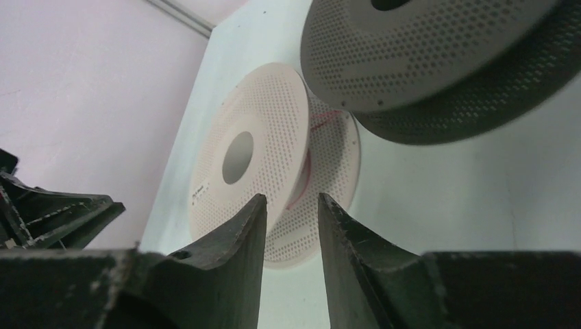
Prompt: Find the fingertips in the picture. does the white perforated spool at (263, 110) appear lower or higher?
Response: higher

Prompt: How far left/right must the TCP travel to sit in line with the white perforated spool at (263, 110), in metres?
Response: left: 0.027

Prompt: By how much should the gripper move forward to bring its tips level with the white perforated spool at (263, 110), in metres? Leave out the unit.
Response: 0.133

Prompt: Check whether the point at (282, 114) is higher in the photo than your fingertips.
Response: yes

